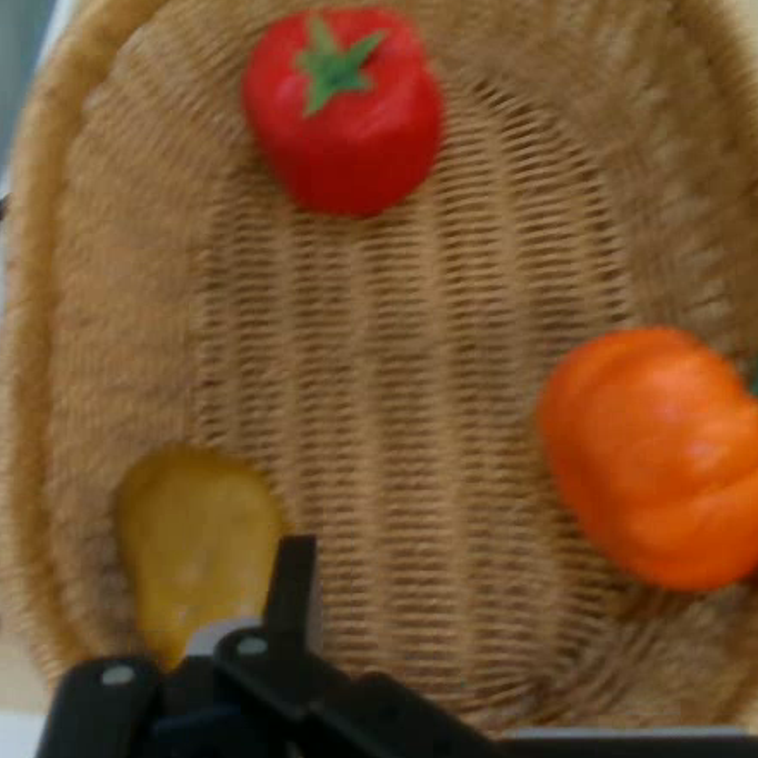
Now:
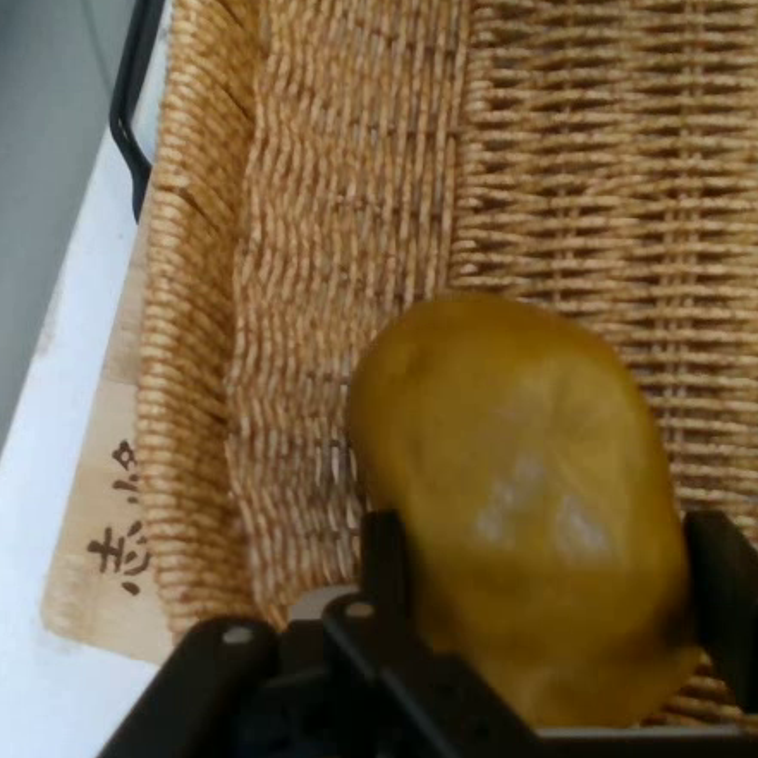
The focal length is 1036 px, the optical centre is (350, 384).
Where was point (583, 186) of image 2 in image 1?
[265, 369]
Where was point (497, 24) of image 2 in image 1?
[206, 279]
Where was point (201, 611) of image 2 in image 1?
[39, 614]
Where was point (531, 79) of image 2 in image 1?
[230, 309]
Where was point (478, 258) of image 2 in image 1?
[207, 414]
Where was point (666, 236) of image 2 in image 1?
[312, 394]
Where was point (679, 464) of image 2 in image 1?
[327, 524]
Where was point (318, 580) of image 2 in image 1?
[111, 611]
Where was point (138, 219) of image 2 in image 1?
out of view
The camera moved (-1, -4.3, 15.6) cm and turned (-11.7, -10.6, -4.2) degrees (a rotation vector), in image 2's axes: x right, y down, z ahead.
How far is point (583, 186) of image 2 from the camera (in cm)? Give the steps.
Same point in image 1: (265, 369)
Lens distortion: small
With the camera's turn undone = (265, 369) rotated by (11.7, 10.6, 4.2) degrees = (467, 154)
Shift in x = 467 - 583 = -116 px
Pixels from centre = 467 - 350 = 117 px
Depth = (focal length * move right - pixels from centre * move ahead) / shift = (1036 * (-1) - 117 * 15.6) / (-116) = (-1036 - 1825.2) / (-116) = -2861.2 / (-116) = 24.7 cm
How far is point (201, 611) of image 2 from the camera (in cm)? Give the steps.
Same point in image 1: (39, 614)
Lens distortion: small
With the camera's turn undone = (39, 614) rotated by (11.7, 10.6, 4.2) degrees = (237, 379)
Shift in y = 379 - 611 = -232 px
Pixels from centre = 379 - 384 = -5 px
Depth = (focal length * move down - pixels from centre * move ahead) / shift = (1036 * (-4.3) - (-5) * 15.6) / (-232) = (-4454.8 - (-78)) / (-232) = -4376.8 / (-232) = 18.9 cm
